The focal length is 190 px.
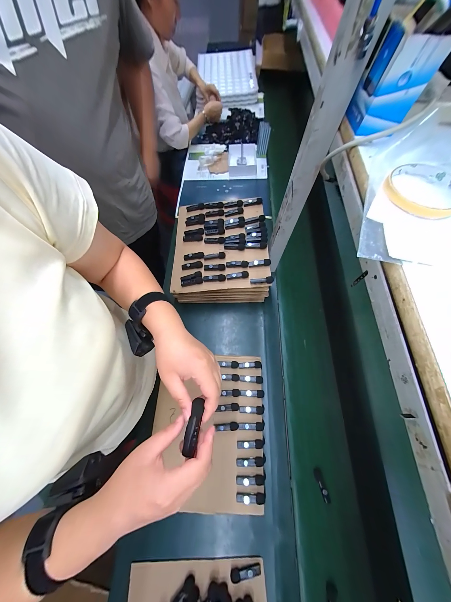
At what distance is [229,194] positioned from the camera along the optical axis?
89.1 cm

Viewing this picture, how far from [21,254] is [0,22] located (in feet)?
1.43

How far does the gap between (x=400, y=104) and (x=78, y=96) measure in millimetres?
571

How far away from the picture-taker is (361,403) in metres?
0.64

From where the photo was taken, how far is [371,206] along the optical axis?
0.22m

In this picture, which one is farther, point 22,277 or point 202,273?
point 202,273

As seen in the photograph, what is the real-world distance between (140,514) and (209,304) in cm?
52.8

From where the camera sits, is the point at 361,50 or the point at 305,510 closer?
the point at 361,50

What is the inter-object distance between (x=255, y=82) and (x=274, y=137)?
426 mm

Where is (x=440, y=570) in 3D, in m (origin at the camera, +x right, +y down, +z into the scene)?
(0.446, 0.559, 0.402)

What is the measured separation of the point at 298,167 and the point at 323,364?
0.63 m

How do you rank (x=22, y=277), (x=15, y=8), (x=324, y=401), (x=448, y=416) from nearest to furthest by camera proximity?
(x=448, y=416) < (x=22, y=277) < (x=15, y=8) < (x=324, y=401)

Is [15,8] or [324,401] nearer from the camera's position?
[15,8]

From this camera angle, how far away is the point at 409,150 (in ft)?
0.83

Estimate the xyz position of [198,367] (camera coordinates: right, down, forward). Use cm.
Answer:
(-3.4, 8.4, 24.5)

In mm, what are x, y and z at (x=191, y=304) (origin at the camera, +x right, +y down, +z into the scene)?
(-117, 12, 679)

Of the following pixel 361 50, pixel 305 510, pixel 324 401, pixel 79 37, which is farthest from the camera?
pixel 324 401

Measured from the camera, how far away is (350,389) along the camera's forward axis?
0.66 meters

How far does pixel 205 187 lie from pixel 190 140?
349mm

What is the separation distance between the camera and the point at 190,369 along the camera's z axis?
246 millimetres

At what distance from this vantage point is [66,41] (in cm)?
34.6

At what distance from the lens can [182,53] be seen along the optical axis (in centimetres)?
104.6

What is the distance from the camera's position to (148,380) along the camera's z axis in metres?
0.43
